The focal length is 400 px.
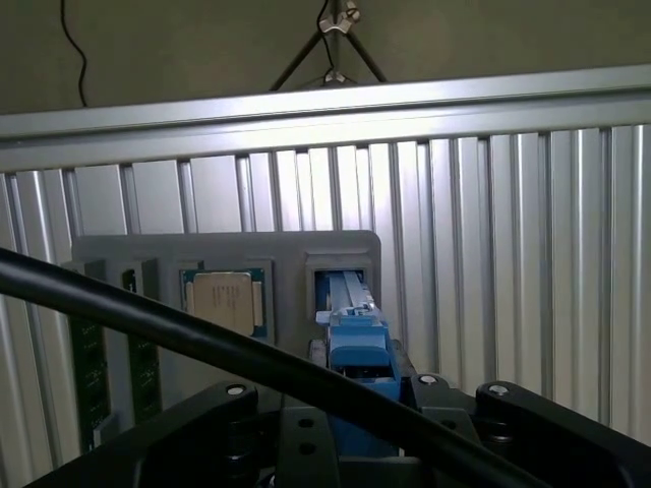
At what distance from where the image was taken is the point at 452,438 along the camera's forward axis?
8.2 cm

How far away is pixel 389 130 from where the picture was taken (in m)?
0.264

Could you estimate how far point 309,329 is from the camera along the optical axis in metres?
0.265

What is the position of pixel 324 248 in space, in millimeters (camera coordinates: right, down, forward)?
(0, 0, 263)

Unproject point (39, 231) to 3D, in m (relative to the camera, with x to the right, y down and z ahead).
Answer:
(-0.196, -0.012, 0.272)

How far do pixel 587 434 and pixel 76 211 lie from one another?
0.300m

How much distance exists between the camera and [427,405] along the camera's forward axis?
0.106m

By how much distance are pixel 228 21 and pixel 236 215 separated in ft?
3.331

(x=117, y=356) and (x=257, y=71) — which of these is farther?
(x=257, y=71)

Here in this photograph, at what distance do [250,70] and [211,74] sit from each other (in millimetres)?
108

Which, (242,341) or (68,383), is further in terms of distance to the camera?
(68,383)

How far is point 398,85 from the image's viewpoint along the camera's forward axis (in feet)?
0.856

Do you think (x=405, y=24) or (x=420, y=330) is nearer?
(x=420, y=330)

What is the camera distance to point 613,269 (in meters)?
0.272

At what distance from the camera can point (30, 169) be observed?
268mm

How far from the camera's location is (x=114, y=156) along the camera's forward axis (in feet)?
0.873

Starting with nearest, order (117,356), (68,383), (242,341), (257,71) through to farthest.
1. (242,341)
2. (117,356)
3. (68,383)
4. (257,71)

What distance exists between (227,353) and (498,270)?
0.780 feet

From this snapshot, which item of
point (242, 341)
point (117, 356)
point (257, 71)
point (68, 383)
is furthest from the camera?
point (257, 71)

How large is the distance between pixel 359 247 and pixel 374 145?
0.068 m

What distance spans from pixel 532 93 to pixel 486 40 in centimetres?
101.2

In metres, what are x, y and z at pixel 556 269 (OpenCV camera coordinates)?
(0.159, 0.015, 0.272)

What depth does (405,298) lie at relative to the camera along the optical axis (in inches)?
10.81
